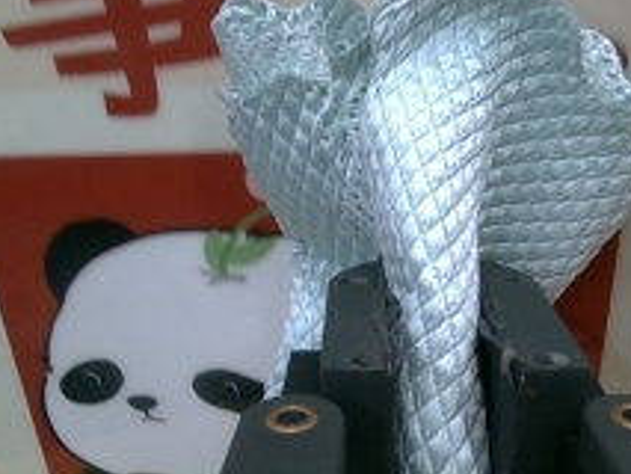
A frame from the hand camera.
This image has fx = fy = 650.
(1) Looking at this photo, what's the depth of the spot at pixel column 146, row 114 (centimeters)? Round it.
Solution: ~12 cm
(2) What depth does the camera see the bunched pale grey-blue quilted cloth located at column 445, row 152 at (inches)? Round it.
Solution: ~3 in
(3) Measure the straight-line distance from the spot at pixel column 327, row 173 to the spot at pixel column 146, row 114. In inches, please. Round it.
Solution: ~2 in
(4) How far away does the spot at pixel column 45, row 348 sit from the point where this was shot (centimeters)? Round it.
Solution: ~15 cm
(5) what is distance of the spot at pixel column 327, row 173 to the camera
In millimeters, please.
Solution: ~89 mm
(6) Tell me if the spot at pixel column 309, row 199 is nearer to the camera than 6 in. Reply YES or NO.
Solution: YES
